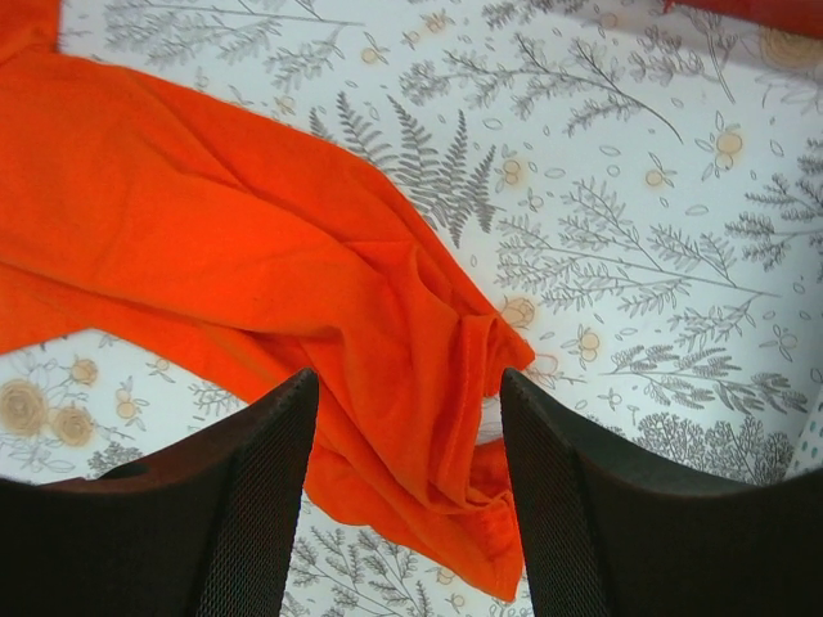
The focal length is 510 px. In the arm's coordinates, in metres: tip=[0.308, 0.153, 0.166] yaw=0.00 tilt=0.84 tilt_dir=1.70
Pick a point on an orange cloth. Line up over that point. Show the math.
Orange cloth: at (175, 221)
Spot straight below the gripper: (440, 342)
Error right in the picture ≈ -0.156 m
Error up in the picture ≈ 0.067 m
Picture right, in the arm's axes = (cos(yaw), sin(yaw)) = (cos(0.00), sin(0.00)) = (1.000, 0.000)
Picture up, in the arm's axes = (-sin(yaw), cos(yaw)) = (0.000, 1.000)
Move = error right * picture right + error up * picture up = -0.156 * (1.000, 0.000) + 0.067 * (0.000, 1.000) = (-0.156, 0.067) m
New position = tip + move = (0.308, 0.153) + (-0.156, 0.067) = (0.152, 0.220) m
Length of the move = sqrt((-0.156)^2 + 0.067^2) = 0.170 m
Lined up already (within 0.02 m)? 0.170 >= 0.02, so no
